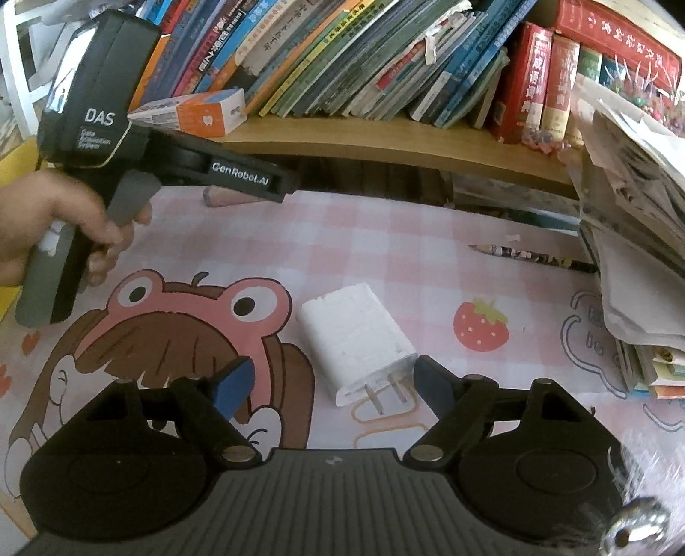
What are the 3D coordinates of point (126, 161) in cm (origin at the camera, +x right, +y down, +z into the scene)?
(-8.7, -5.2, 10.7)

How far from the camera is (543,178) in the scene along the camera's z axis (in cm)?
24.1

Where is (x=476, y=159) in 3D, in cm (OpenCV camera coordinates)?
(13.2, -11.5, 25.5)

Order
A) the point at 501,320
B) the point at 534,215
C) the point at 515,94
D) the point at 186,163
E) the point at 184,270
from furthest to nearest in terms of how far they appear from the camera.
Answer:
the point at 534,215 > the point at 515,94 > the point at 184,270 > the point at 501,320 > the point at 186,163

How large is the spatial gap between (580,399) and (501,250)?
0.419ft

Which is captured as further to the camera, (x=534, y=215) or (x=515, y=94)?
(x=534, y=215)

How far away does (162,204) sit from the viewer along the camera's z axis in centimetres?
28.2

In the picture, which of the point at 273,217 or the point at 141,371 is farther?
the point at 273,217

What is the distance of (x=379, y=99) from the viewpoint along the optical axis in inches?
11.52

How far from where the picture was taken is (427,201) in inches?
14.57

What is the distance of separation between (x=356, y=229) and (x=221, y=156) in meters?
0.13

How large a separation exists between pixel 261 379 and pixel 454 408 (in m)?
0.11

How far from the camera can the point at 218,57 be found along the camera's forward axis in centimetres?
27.4

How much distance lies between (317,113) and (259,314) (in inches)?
9.74

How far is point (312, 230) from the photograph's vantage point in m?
0.24

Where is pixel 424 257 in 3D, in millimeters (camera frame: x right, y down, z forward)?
(67, -20, 223)

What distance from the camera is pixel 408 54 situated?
249mm

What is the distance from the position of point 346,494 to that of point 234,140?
12.45 inches

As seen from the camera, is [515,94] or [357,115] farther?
[357,115]

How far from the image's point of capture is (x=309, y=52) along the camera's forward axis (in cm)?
26.2

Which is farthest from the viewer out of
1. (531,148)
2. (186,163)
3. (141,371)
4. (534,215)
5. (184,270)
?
(534,215)

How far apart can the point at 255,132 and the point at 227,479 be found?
1.047 feet

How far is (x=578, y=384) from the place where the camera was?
14.7 centimetres
